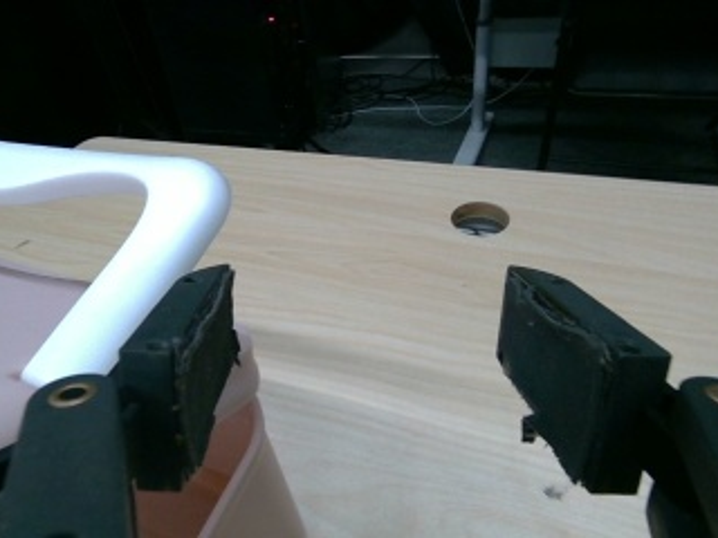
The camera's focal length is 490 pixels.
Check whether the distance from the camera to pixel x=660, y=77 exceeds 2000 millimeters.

Nope.

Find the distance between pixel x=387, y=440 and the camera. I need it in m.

0.29 meters.

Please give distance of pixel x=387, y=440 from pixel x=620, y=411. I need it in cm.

24 centimeters.

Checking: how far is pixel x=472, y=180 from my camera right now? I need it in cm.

48 centimeters.

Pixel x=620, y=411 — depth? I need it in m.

0.07 meters.

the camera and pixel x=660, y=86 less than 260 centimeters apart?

Yep.

